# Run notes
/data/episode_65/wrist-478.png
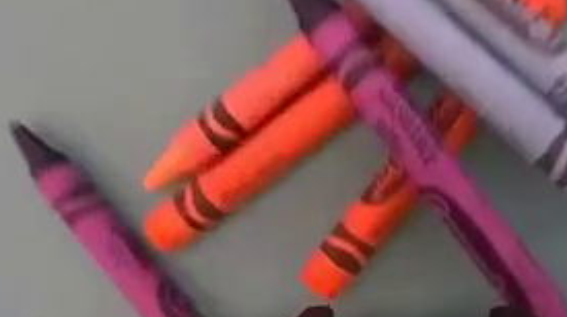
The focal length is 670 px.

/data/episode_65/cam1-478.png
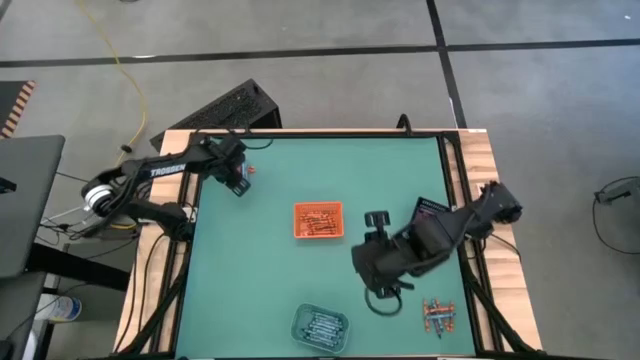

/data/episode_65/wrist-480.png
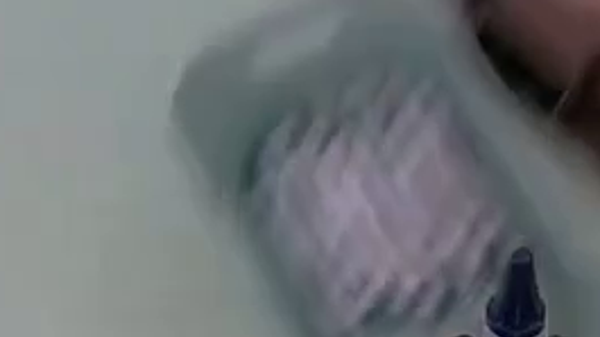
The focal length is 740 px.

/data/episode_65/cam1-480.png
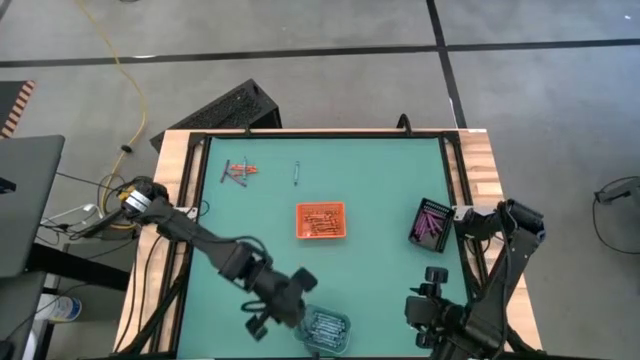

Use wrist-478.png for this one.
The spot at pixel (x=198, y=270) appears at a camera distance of 13.6 centimeters.
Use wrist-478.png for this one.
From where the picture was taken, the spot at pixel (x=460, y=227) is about 11.1 centimeters away.
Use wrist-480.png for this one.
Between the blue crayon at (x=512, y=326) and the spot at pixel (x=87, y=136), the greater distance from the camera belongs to the spot at pixel (x=87, y=136).
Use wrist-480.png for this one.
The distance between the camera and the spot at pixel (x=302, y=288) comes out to 27.9 centimeters.
